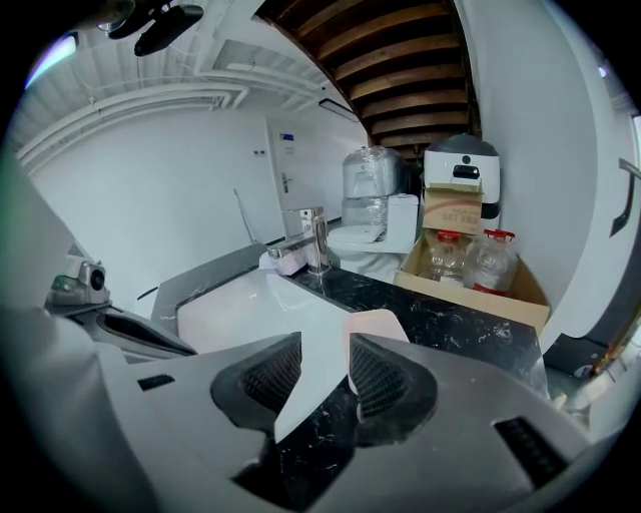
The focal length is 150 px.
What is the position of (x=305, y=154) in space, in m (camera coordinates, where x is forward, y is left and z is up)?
(2.513, 0.338, 1.960)

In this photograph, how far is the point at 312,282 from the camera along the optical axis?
374 millimetres

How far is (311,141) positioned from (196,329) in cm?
332.3

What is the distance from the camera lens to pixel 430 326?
0.206 meters

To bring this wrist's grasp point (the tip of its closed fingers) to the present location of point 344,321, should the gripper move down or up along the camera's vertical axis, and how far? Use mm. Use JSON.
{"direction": "down", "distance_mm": 60}

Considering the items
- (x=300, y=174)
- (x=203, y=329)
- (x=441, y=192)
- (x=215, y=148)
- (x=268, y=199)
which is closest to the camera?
(x=203, y=329)

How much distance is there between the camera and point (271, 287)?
15.35 inches

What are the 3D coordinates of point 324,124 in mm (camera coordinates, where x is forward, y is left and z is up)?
(2564, -2, 2815)

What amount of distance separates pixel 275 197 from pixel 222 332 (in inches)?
96.88

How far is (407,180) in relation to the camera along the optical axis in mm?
1290

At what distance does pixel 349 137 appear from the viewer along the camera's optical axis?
313.2 cm

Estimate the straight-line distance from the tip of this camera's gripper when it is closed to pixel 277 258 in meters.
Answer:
0.205

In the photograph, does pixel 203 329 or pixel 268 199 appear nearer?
pixel 203 329

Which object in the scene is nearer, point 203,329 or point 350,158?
point 203,329

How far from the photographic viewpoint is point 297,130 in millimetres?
2248

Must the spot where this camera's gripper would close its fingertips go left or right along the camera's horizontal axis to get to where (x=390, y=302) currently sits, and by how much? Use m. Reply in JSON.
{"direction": "right", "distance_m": 0.135}

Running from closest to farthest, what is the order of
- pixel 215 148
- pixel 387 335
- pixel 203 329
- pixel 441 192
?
pixel 387 335 → pixel 203 329 → pixel 441 192 → pixel 215 148

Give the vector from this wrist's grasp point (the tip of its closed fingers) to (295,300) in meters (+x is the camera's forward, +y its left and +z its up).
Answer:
(0.226, 0.056, -0.041)

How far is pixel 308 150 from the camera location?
2530 mm

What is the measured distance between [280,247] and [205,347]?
23.9cm

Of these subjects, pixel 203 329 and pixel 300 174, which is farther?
pixel 300 174

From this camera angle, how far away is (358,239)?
102.3cm

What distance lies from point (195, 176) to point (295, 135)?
1814 mm

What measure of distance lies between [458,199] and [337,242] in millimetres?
808

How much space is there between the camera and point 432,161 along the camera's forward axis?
0.783 m

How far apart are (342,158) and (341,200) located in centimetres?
100.7

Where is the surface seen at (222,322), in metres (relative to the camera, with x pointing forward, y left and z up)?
(0.276, 0.217, -0.137)
